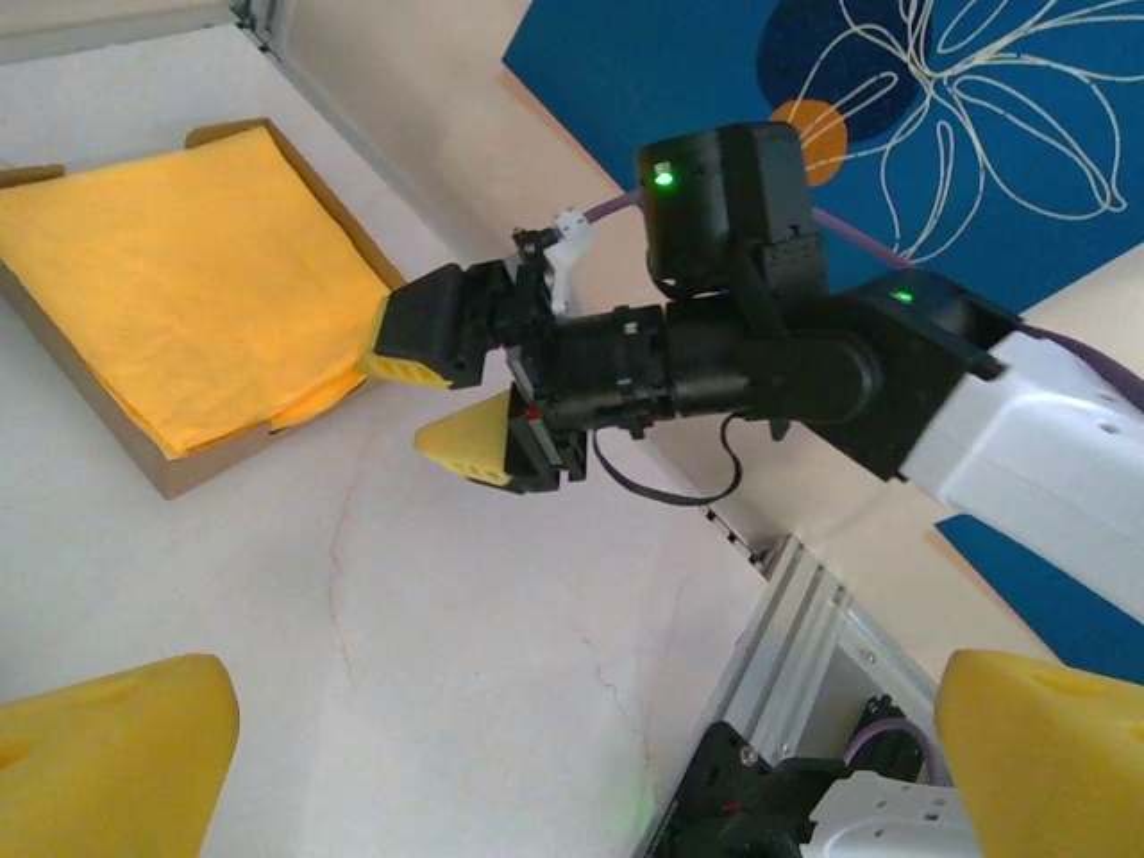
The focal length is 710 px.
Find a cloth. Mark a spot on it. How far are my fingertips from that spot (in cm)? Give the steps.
Where the fingertips would meet: pixel (584, 689), depth ≈ 9.4 cm
Cloth: pixel (197, 276), depth ≈ 45.7 cm
Forward = object depth − fingertip depth = 45.7 − 9.4 = 36.3 cm
Right of the fingertips ≈ -24.8 cm
Down from the fingertips ≈ -13.4 cm
Straight-line distance = √(forward² + right² + down²) = √(36.3² + (-24.8)² + (-13.4)²) = 46.0 cm
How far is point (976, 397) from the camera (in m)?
0.24
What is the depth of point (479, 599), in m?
0.50
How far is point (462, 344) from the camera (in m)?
0.32
